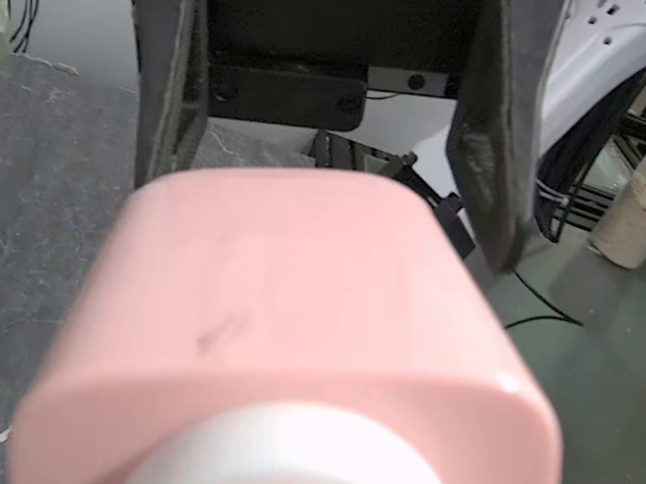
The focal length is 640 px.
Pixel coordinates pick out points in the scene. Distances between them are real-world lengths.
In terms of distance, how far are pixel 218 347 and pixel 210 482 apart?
0.012m

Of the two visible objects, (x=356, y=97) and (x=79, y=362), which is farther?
(x=356, y=97)

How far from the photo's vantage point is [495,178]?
0.147 m

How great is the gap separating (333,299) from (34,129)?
0.603 meters

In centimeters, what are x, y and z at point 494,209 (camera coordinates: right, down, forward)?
(3.8, -0.8, 14.9)

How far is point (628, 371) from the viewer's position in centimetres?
66.5

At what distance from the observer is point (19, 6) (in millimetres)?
698

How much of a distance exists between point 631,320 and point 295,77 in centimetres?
64.7

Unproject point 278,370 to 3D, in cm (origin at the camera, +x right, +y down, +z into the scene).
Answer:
(-0.4, 1.1, 6.3)

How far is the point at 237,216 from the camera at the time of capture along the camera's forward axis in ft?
0.293

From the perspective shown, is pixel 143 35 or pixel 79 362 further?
pixel 143 35

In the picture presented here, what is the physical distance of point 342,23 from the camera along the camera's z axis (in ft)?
0.627

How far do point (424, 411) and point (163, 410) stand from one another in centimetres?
2.5

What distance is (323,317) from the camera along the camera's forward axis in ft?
0.233

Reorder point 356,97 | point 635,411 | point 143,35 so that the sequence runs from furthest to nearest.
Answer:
point 635,411 → point 356,97 → point 143,35

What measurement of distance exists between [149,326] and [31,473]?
0.017 metres

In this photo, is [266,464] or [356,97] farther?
[356,97]

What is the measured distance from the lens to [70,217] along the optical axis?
53.3 centimetres

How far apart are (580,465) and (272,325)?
0.544m

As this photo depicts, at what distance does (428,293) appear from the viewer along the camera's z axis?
7.7 centimetres

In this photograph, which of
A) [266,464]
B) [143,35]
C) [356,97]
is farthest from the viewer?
[356,97]

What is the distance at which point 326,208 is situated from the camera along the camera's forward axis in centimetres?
9.3

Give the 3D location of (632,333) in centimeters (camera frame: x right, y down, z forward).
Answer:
(31.8, 8.3, 71.5)
